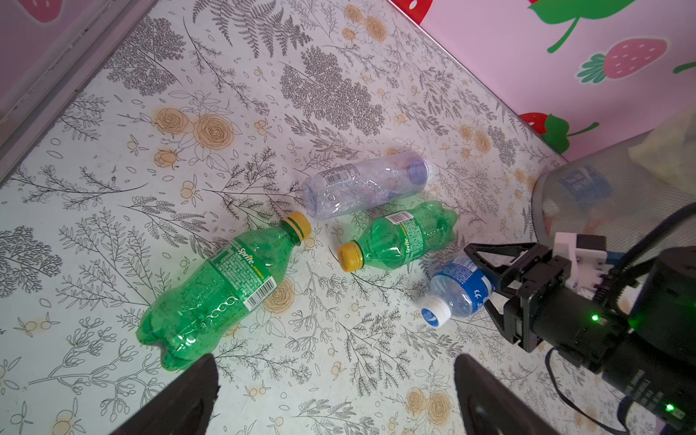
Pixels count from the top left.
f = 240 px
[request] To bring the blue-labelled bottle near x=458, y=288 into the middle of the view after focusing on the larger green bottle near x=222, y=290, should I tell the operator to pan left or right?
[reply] Right.
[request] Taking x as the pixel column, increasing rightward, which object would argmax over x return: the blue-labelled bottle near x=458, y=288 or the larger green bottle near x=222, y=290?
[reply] The blue-labelled bottle.
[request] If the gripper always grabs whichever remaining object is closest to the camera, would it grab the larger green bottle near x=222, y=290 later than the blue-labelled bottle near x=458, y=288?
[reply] No.
